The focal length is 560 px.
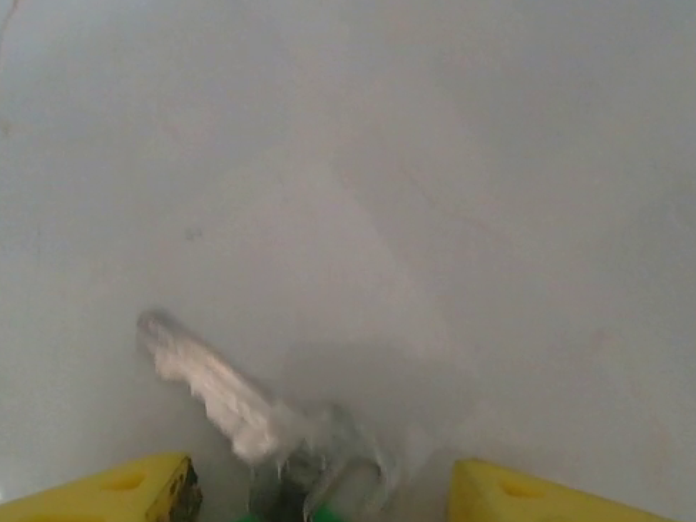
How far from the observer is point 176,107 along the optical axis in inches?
4.30

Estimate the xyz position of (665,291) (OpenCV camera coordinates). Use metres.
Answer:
(0.058, 0.006, 0.106)

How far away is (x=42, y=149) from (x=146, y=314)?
3.9 centimetres

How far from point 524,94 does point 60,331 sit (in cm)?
9.9

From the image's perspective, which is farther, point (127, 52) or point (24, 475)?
point (127, 52)

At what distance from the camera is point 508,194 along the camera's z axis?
0.109 meters

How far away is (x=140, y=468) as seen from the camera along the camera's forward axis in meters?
0.081

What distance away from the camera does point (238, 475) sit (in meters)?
0.093

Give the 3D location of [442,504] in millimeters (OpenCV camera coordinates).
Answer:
(16, 41, 94)

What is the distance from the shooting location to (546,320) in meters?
0.103

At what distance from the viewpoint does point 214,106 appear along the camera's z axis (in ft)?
0.360

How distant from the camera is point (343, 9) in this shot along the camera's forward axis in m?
0.116

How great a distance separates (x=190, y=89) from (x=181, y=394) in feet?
0.194

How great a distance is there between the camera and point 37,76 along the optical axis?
4.30 inches

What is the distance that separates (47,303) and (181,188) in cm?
3.2

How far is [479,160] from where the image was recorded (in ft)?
0.361

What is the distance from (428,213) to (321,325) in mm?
29

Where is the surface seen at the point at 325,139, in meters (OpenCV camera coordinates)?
(-0.004, -0.024, 0.109)

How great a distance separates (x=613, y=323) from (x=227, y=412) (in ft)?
0.234
